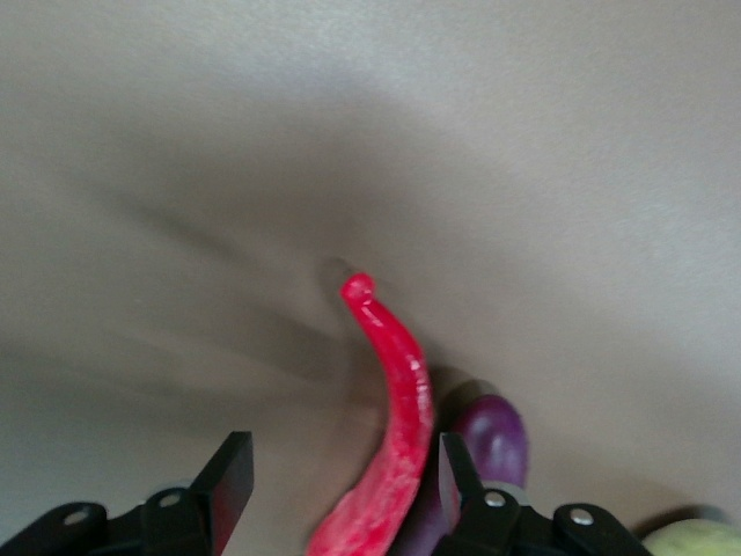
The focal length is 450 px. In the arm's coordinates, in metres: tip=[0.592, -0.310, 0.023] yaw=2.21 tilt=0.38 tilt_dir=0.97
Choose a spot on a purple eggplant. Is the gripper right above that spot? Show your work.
Purple eggplant: at (490, 425)
Where the gripper would land: (340, 397)
Gap right in the image ≈ 0.059 m
Gap up in the image ≈ -0.004 m
Image right, in the arm's axes = (cos(yaw), sin(yaw)) = (cos(2.21), sin(2.21)) = (-0.597, 0.803)
Image up, in the arm's axes = (-sin(yaw), cos(yaw)) = (-0.803, -0.597)
Move = gap right × image right + gap up × image up = 0.059 × (-0.597, 0.803) + (-0.004) × (-0.803, -0.597) = (-0.032, 0.050) m
Goal = tip + move = (0.592, -0.310) + (-0.032, 0.050) = (0.560, -0.260) m
Distance to move = √((-0.032)² + 0.050²) = 0.059 m
Lined up (within 0.02 m)? 0.059 ≥ 0.02, so no
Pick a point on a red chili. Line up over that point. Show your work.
Red chili: at (361, 527)
Where the gripper would land: (340, 397)
Gap right in the image ≈ 0.005 m
Gap up in the image ≈ -0.050 m
Image right, in the arm's axes = (cos(yaw), sin(yaw)) = (cos(2.21), sin(2.21)) = (-0.597, 0.803)
Image up, in the arm's axes = (-sin(yaw), cos(yaw)) = (-0.803, -0.597)
Move = gap right × image right + gap up × image up = 0.005 × (-0.597, 0.803) + (-0.050) × (-0.803, -0.597) = (0.037, 0.034) m
Goal = tip + move = (0.592, -0.310) + (0.037, 0.034) = (0.629, -0.276) m
Distance to move = √(0.037² + 0.034²) = 0.050 m
Already lined up (within 0.02 m)? 0.050 ≥ 0.02, so no
